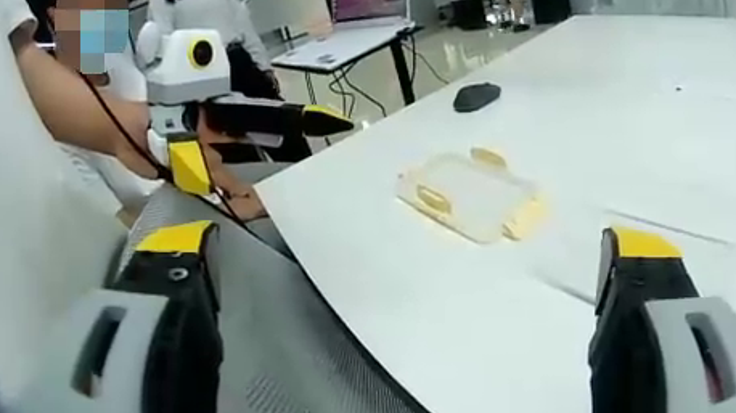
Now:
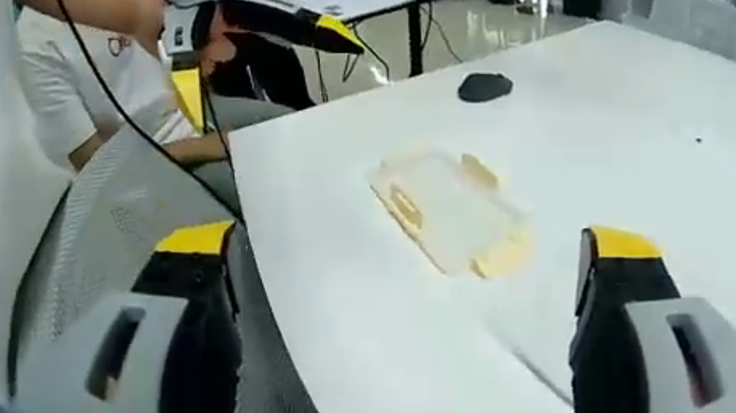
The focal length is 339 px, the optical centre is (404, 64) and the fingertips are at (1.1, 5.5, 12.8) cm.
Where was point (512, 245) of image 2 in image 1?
[535, 203]
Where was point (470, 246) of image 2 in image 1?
[499, 216]
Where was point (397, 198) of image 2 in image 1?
[424, 194]
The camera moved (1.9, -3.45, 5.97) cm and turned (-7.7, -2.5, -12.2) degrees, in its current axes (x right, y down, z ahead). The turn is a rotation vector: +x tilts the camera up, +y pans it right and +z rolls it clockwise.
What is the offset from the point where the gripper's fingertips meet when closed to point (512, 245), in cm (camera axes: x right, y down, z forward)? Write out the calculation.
Match in image 1: (535, 203)
Lens distortion: too large to triangulate
Depth ≈ 28.3 cm
Right of the camera ≈ 10.5 cm
Down from the camera ≈ 17.6 cm
From the fingertips = (right, down, depth) - fingertips = (10.5, 17.6, 28.3) - (1.1, 5.5, 12.8) = (9.4, 12.1, 15.5) cm
Between the fingers? no
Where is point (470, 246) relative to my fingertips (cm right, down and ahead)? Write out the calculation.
Match in image 1: (499, 216)
Lens distortion: significant, but it mostly cancels in the depth
With the camera's turn undone = (499, 216) rotated by (7.7, 2.5, 12.2) degrees = (481, 183)
Parallax in y = 183 - 246 = -63 px
Pixels from centre = 183 - 64 = 119 px
Depth = (focal length * move down - pixels from centre * move ahead) / parallax = (339 * (-3.45) - 119 * 5.97) / (-63) = (-1169.55 - 710.43) / (-63) = -1879.98 / (-63) = 29.8 cm
Right of the camera ≈ 6.5 cm
Down from the camera ≈ 18.1 cm
From the fingertips = (right, down, depth) - fingertips = (6.5, 18.1, 29.8) - (1.1, 5.5, 12.8) = (5.4, 12.6, 17.0) cm
Between the fingers? no
